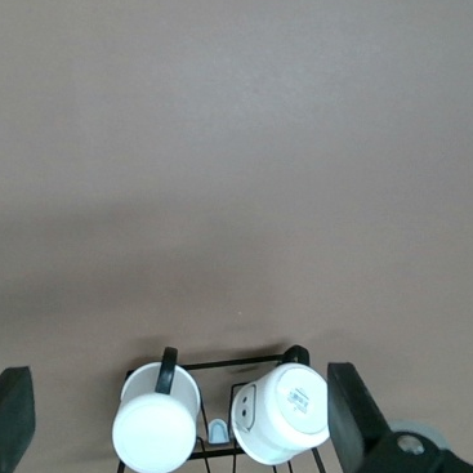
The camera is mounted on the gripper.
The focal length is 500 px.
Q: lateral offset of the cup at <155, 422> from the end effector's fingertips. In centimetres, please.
Left 4.9 centimetres
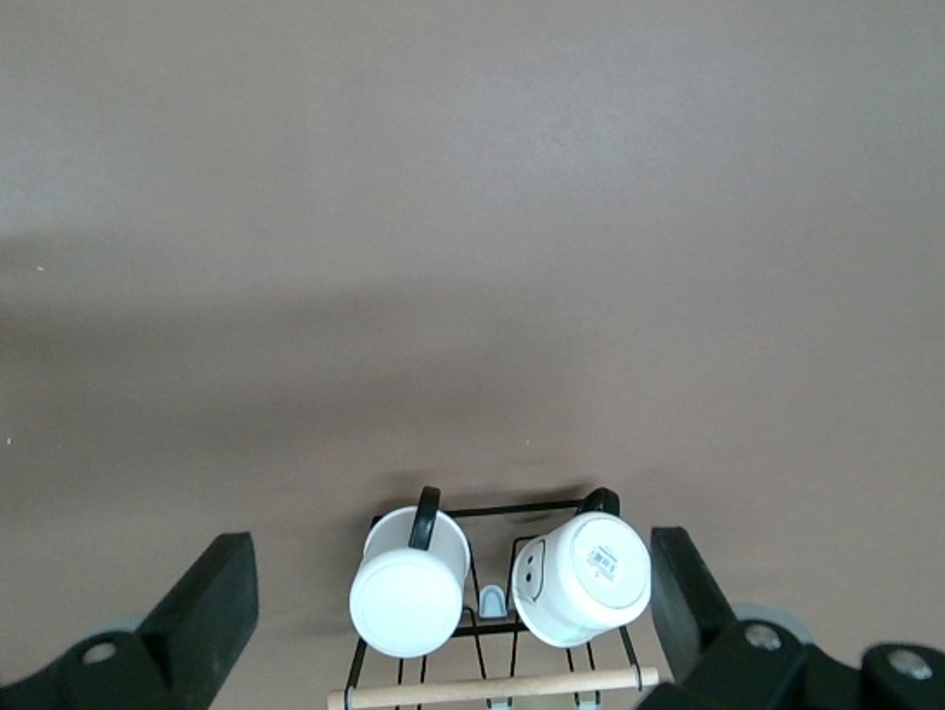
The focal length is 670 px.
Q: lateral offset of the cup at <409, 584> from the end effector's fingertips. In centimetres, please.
Left 5.6 centimetres
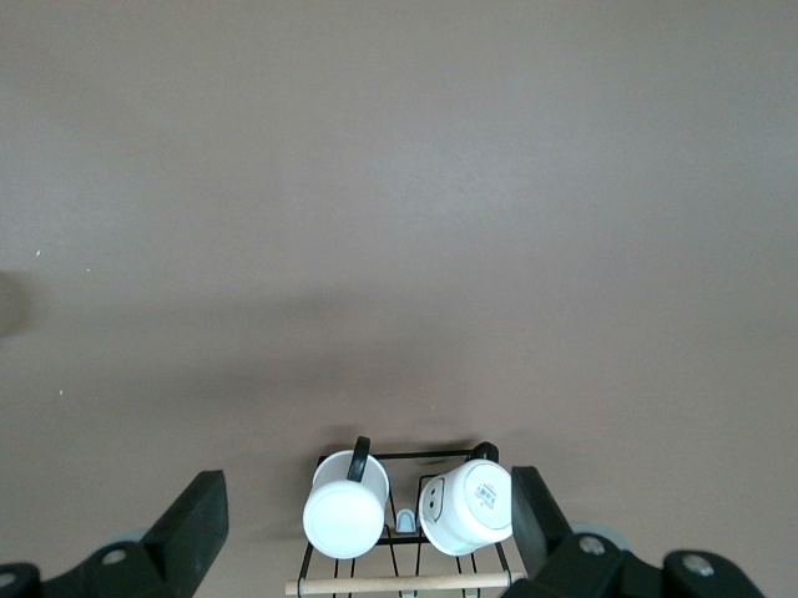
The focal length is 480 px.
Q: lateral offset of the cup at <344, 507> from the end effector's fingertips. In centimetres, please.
Left 4.8 centimetres
